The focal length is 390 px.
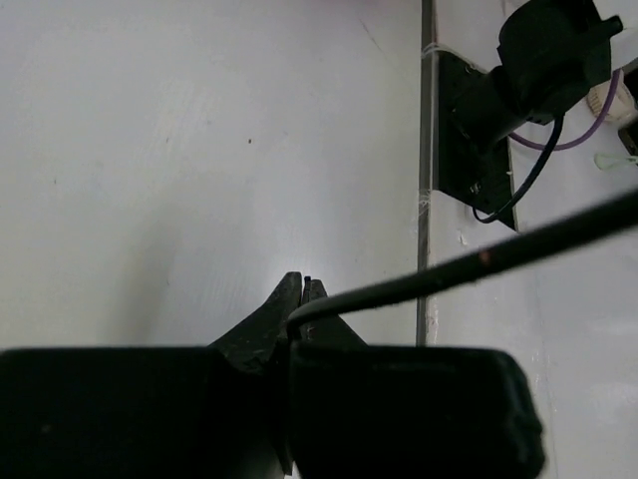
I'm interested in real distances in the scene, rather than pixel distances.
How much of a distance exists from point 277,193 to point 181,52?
0.13m

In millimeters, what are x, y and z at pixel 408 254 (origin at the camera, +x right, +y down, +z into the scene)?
(77, 10, 337)

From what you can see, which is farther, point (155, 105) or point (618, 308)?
point (618, 308)

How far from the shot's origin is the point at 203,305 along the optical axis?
24.2 cm

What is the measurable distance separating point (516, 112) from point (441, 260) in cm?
16.4

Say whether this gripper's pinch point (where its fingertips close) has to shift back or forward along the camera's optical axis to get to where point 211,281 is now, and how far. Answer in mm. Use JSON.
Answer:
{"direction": "forward", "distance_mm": 100}

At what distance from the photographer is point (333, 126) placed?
34.7cm

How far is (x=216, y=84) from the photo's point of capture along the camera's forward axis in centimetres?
30.3

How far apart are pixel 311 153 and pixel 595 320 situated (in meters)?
0.38

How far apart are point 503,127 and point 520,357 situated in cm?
22.3

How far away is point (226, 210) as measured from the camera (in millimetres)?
271

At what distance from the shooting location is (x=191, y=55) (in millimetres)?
301

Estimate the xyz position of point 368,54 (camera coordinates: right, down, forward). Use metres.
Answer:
(0.051, -0.197, 0.406)

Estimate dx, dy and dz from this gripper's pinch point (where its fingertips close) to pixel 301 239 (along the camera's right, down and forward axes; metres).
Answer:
(-0.007, -0.019, 0.142)

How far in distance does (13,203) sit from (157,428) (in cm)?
24.2

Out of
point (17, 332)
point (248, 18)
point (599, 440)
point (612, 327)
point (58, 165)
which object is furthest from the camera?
point (612, 327)

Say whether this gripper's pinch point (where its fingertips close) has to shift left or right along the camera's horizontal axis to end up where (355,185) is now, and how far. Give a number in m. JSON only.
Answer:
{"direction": "right", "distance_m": 0.037}

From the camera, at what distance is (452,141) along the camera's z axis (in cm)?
40.6

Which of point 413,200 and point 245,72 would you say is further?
point 413,200

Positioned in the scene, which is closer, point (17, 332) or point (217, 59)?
point (17, 332)

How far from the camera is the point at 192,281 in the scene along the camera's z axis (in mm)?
244

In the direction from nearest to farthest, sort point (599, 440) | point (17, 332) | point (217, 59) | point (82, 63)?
point (17, 332) < point (82, 63) < point (217, 59) < point (599, 440)

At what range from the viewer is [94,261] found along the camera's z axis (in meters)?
0.22

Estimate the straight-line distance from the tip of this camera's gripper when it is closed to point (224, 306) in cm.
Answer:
11.5

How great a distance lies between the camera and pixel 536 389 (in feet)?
1.16

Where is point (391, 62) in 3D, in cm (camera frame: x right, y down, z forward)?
(7.8, -19.5, 42.1)

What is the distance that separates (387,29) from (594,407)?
453 millimetres
